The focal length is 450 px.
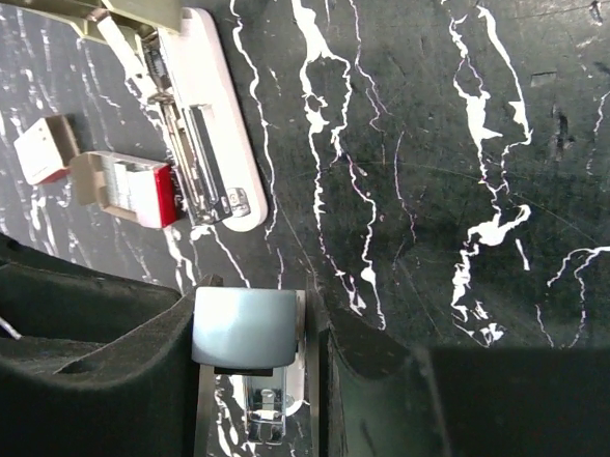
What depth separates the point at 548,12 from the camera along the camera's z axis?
0.13 m

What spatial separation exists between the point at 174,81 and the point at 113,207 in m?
0.14

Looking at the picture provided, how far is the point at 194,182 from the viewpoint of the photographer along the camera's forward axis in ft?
0.69

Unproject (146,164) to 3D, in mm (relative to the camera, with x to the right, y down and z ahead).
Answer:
(-90, -37, 253)

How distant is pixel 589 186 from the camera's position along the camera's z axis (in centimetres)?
13.6

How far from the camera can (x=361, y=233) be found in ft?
0.63

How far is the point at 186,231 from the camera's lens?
0.886 ft

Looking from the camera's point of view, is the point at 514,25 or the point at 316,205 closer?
the point at 514,25

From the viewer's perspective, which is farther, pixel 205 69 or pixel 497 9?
pixel 205 69

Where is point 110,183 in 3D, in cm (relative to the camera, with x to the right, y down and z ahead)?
(-13.0, -3.0, 29.5)

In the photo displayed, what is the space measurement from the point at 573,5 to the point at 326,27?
0.08 m

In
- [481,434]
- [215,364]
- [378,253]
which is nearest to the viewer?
[481,434]

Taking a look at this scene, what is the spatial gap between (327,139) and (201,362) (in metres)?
0.12

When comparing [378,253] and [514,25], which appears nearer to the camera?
[514,25]

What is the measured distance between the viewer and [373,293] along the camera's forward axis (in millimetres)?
198

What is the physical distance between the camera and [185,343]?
0.09 meters

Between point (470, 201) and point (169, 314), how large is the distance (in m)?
0.11

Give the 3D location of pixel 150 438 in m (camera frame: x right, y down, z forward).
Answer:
(-0.021, 0.028, 0.059)

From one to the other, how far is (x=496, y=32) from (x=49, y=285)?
198mm

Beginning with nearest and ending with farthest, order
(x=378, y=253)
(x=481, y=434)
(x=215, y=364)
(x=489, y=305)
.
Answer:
(x=481, y=434) < (x=215, y=364) < (x=489, y=305) < (x=378, y=253)

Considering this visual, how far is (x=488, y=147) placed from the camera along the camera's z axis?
0.15m

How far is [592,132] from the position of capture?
0.13m
